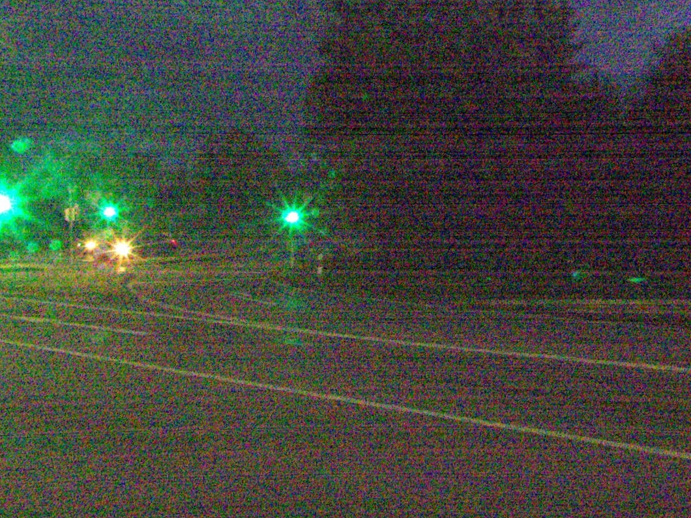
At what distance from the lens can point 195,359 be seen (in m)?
8.60

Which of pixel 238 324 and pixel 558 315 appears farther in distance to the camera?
pixel 558 315

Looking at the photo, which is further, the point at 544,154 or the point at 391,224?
the point at 391,224

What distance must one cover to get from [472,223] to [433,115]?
4.25 meters

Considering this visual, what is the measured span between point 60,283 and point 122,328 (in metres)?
10.1

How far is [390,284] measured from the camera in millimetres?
22457

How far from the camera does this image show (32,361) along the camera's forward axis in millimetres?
8499

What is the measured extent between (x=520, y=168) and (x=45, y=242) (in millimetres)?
43378

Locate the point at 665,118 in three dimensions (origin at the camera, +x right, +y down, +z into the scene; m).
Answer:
(10.08, -4.24, 19.09)

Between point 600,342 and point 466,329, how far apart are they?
8.26 feet

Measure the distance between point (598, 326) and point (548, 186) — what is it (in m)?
8.32

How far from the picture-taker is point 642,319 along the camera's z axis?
12442 millimetres

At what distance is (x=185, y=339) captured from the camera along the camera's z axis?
10.5m

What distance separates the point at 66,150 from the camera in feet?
207

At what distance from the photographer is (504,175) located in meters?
19.9

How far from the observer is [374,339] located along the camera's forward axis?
34.4 feet

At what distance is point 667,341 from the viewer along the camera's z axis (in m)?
9.86

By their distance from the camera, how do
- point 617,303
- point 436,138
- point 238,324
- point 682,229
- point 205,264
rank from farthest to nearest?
point 205,264
point 436,138
point 682,229
point 617,303
point 238,324

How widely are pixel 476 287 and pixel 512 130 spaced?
5720mm

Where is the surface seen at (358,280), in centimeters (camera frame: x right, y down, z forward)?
(51, 72, 2230)

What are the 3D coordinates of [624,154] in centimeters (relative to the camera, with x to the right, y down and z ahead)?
(792, -285, 1737)

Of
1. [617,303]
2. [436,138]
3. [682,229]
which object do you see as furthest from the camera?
[436,138]

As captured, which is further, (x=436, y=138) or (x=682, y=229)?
(x=436, y=138)
